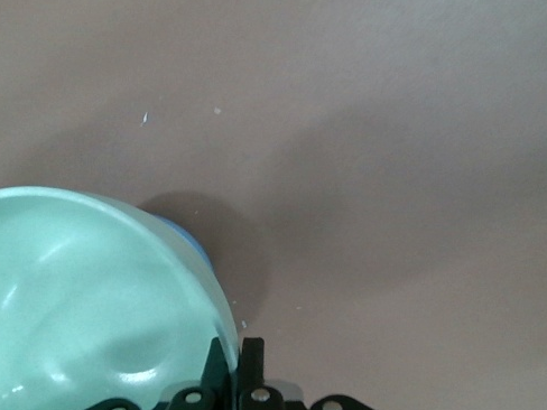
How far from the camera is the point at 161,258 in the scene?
190mm

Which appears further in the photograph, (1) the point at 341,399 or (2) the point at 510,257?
(2) the point at 510,257

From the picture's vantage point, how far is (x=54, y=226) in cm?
18.1

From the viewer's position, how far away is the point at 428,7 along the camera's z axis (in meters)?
0.296

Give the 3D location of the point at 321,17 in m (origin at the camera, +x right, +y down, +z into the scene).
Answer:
(0.033, -0.132, 0.305)

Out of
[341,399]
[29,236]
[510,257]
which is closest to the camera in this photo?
[341,399]

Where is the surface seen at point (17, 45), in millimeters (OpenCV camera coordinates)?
(-200, -125, 331)

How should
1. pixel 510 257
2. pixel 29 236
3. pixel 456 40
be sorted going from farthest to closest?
pixel 510 257 → pixel 456 40 → pixel 29 236

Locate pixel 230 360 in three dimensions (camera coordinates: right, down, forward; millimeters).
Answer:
(-14, 51, 142)

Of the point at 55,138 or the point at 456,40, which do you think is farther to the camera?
the point at 55,138

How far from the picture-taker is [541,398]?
0.338m

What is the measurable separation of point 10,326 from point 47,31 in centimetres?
23.9

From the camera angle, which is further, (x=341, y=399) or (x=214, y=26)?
(x=214, y=26)

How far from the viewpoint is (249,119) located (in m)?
0.324

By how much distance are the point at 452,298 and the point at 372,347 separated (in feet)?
0.239

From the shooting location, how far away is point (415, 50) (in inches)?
11.91

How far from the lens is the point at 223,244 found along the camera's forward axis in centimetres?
34.5

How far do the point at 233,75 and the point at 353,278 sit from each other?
17.9 centimetres

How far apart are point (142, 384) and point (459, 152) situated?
0.255m

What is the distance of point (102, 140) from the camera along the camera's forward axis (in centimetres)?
33.9

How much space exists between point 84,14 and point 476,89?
0.292 meters

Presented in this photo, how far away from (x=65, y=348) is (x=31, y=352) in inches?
0.56

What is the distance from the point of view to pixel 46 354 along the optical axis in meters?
0.196
